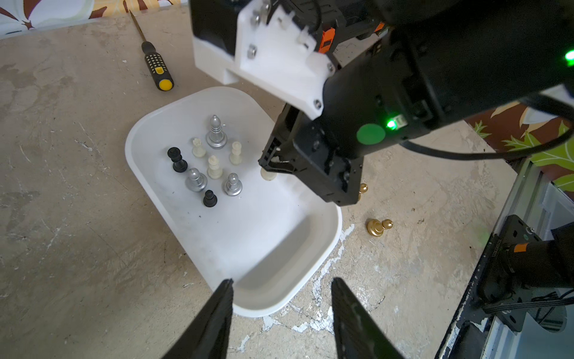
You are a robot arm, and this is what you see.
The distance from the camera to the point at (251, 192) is 0.29 metres.
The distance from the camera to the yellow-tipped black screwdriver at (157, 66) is 0.31 metres.
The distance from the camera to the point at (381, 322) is 0.27 metres.
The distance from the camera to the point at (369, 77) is 0.10 metres.
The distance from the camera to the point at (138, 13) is 0.38 metres.
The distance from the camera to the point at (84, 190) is 0.24 metres.
